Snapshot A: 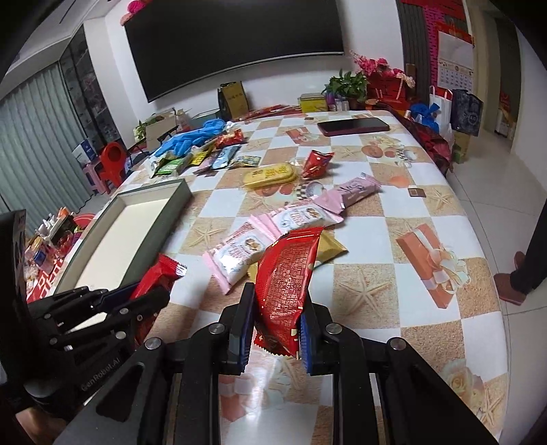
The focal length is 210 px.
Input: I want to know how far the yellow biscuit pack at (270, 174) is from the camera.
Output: 11.9 inches.
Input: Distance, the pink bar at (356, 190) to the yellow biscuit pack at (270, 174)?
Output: 5.0 inches.
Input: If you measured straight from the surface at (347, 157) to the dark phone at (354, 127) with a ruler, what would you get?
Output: 5.2 inches.
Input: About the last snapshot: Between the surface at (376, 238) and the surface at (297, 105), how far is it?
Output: 61.1 inches.
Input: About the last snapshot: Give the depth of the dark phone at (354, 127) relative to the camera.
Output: 15.5 inches.
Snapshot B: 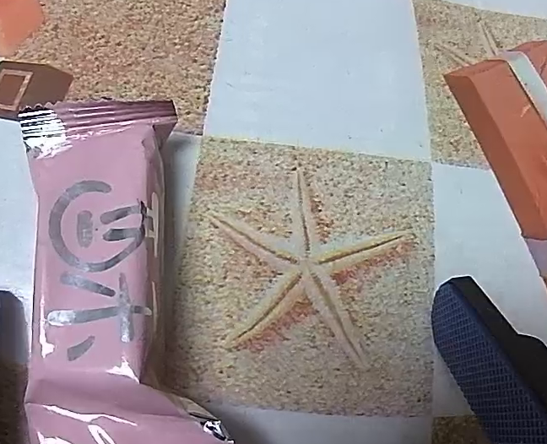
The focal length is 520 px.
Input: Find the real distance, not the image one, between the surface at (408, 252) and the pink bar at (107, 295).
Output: 2.8 inches.
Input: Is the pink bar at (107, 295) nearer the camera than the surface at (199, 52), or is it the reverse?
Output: The pink bar at (107, 295).
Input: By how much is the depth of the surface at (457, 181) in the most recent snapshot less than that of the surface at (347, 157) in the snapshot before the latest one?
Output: 7.6 inches.
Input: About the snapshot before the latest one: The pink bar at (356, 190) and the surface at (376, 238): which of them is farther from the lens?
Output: The pink bar at (356, 190).
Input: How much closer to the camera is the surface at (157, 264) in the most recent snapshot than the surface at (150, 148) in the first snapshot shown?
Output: 57.6 inches.
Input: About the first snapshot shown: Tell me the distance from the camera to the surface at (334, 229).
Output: 9.0 inches.
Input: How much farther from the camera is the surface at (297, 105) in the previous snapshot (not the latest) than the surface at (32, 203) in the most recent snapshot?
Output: 50.5 inches.
